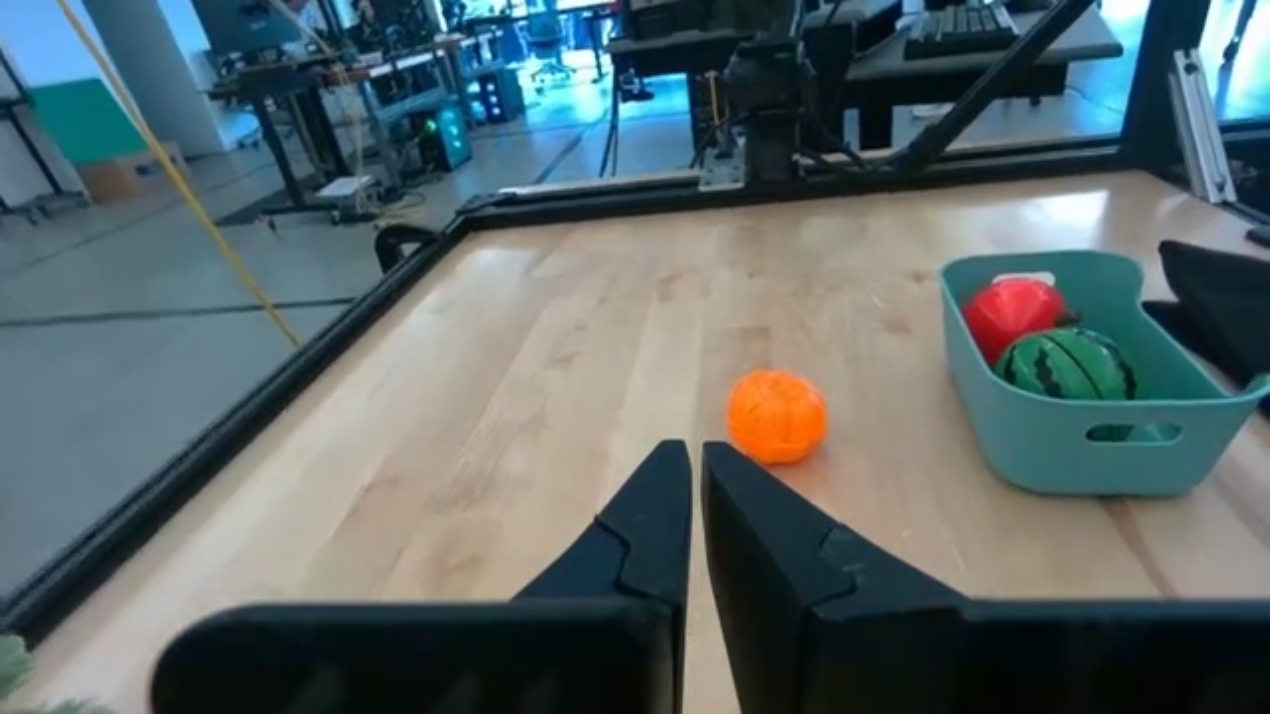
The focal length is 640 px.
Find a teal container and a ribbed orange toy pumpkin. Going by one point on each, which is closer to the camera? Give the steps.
Teal container: pixel (1183, 417), depth: about 25.1 cm
Ribbed orange toy pumpkin: pixel (778, 415), depth: about 32.5 cm
Comparison: 25.1 < 32.5
Closer to the camera: teal container
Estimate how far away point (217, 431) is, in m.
0.426
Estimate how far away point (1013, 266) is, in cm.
37.8
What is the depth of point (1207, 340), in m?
0.359
